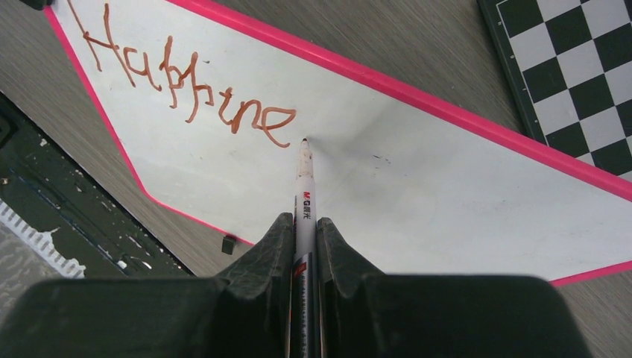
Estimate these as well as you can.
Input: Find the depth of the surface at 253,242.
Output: 0.372 m
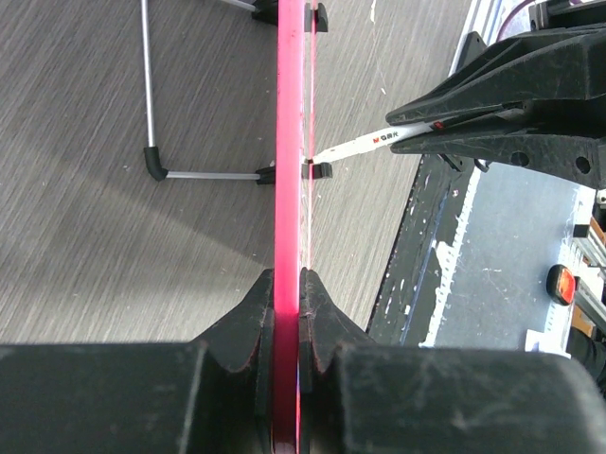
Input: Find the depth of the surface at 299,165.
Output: 0.100 m
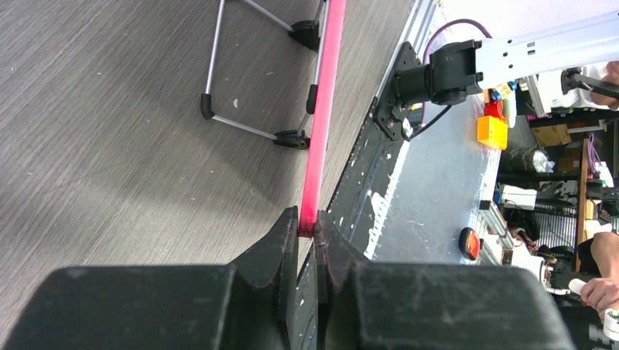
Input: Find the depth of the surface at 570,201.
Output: 3.001 m
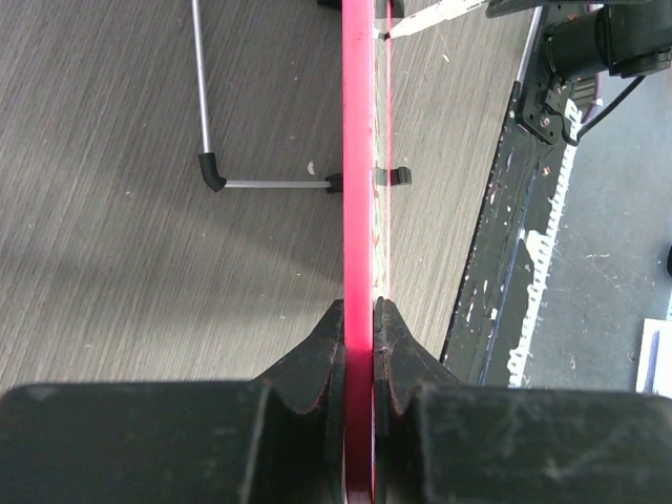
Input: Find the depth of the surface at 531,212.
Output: 0.501 m
